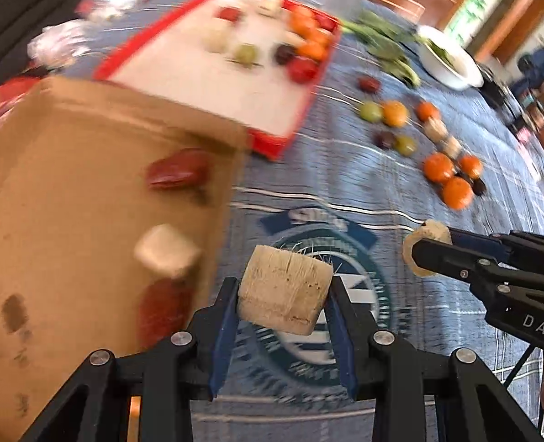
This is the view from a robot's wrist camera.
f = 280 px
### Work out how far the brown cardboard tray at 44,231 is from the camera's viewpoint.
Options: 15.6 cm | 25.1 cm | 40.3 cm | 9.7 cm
15.6 cm

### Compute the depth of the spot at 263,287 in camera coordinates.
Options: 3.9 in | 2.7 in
3.9 in

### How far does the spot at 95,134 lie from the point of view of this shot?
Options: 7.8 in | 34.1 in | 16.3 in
7.8 in

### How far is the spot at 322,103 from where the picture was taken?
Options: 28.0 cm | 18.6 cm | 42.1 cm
28.0 cm

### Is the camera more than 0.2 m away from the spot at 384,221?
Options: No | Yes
Yes

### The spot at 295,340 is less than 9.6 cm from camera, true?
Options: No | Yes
No

